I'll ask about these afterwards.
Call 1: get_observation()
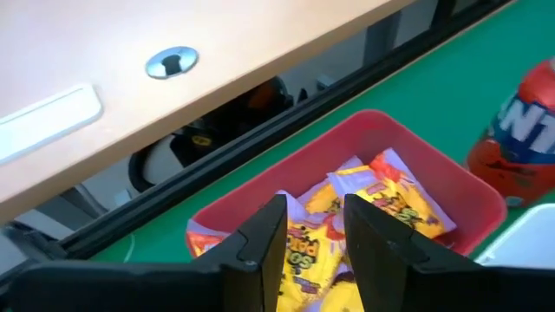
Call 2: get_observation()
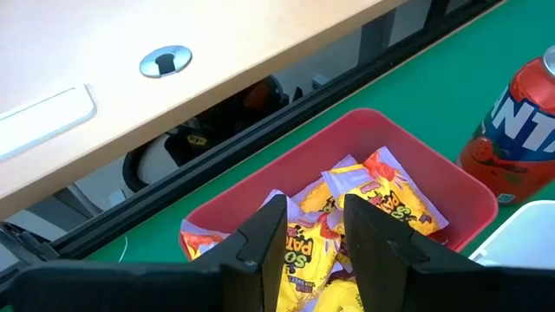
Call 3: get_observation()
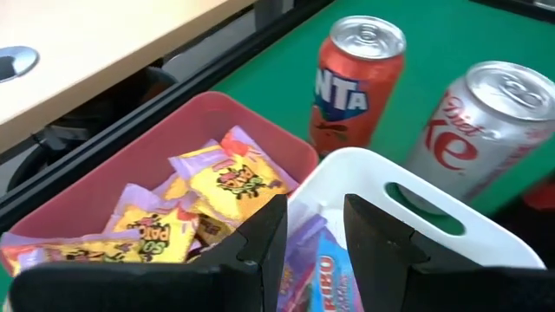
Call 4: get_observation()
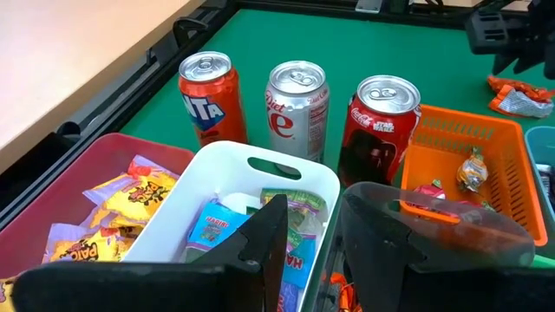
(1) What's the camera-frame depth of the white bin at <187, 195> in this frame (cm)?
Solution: Depth: 26.2cm.
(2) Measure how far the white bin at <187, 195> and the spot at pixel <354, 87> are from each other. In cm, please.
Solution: Close to 31.9cm.
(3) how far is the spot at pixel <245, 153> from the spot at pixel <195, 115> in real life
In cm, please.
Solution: Approximately 7.8cm.
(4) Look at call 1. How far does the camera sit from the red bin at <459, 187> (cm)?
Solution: Roughly 20.5cm.
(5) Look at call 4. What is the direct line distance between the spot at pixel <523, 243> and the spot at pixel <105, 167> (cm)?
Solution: They're about 39.7cm apart.
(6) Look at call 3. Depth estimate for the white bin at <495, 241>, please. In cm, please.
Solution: Estimated at 16.7cm.
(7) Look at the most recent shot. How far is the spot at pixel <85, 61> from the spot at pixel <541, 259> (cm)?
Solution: 67.9cm
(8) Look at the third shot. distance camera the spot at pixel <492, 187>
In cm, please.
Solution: Its depth is about 27.4cm.
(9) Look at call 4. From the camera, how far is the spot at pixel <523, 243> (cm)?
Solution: It's 20.2cm away.
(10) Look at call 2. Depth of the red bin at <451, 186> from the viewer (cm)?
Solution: Looks like 20.8cm.
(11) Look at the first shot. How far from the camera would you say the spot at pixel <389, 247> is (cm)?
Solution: It's 6.6cm away.
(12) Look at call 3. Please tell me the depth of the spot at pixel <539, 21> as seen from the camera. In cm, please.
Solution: Depth: 44.6cm.
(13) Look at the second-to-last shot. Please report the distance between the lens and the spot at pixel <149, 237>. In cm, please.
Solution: Close to 21.4cm.
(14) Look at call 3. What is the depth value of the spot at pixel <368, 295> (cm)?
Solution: It's 8.0cm away.
